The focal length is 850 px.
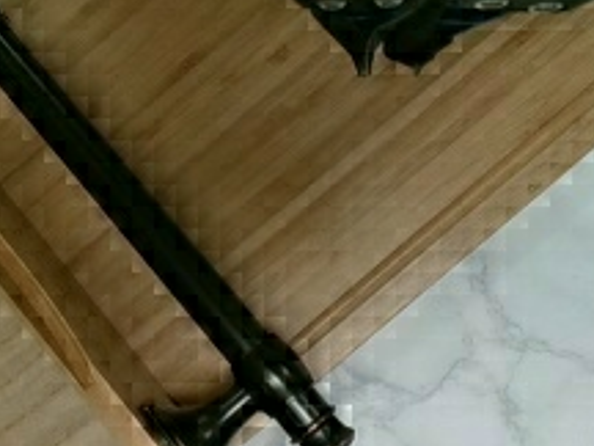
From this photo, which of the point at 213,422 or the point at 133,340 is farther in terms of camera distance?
the point at 133,340

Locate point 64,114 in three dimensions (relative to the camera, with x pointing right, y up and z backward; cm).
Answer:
(-10.8, 5.0, -38.5)

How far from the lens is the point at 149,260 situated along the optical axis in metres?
0.377

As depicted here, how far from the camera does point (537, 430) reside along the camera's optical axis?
442 millimetres

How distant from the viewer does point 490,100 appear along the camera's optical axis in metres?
0.445

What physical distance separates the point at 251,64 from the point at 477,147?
4.89 inches

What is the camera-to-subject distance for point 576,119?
1.451ft

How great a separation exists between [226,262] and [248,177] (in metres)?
0.046

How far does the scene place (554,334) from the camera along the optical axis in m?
0.447

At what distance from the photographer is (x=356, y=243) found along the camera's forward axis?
1.437ft

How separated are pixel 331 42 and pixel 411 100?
0.052 metres

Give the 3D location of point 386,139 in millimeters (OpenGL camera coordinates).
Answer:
(46, 43, -443)

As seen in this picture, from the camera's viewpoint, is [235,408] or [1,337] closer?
[235,408]

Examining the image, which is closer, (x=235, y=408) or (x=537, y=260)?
(x=235, y=408)

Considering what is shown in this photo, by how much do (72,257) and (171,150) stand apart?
0.078 meters

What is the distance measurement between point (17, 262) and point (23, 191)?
3.60 inches

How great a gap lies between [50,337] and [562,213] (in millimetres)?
266

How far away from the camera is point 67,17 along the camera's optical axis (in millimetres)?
457

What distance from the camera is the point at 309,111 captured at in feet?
1.463

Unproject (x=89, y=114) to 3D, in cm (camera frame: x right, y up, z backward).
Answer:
(-11.2, 5.9, -45.1)

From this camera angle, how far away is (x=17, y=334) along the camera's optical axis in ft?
1.443
